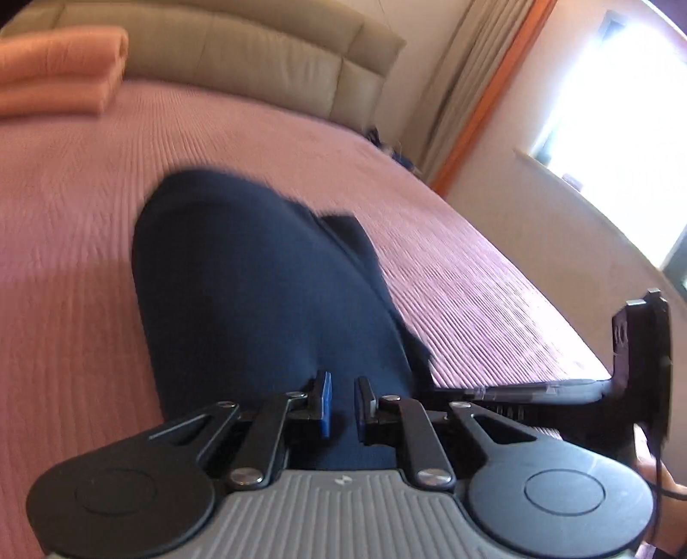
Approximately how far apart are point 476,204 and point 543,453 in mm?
1872

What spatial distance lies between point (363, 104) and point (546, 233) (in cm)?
115.0

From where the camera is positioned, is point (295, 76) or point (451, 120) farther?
point (451, 120)

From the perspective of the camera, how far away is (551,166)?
4.509 ft

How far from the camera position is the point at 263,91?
108.5 centimetres

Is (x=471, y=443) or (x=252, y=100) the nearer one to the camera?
(x=471, y=443)

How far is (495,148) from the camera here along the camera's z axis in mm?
1522

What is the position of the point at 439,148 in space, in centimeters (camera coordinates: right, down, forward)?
(58.3, -94.0, 168.6)

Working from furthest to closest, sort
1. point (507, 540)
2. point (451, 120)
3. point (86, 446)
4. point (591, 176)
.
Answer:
1. point (451, 120)
2. point (591, 176)
3. point (86, 446)
4. point (507, 540)

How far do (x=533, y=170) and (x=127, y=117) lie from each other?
177.6 centimetres

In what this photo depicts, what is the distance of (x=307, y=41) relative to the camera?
1056 mm

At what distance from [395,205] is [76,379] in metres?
0.68

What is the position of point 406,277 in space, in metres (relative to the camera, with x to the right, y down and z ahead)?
(0.092, -0.042, 0.440)

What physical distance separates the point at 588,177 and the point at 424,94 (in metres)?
1.09

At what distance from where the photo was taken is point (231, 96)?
1.02 meters

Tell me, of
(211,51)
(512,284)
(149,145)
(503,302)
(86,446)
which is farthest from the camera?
(211,51)

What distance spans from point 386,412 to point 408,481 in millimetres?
40

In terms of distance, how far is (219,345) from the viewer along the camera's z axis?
0.461 feet

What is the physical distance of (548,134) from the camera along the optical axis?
1.32 meters

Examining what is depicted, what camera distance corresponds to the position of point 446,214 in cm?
89.8

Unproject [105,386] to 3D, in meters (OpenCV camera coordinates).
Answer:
(-0.146, 0.048, 0.159)

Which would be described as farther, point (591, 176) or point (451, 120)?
point (451, 120)

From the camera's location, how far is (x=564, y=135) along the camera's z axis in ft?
4.14
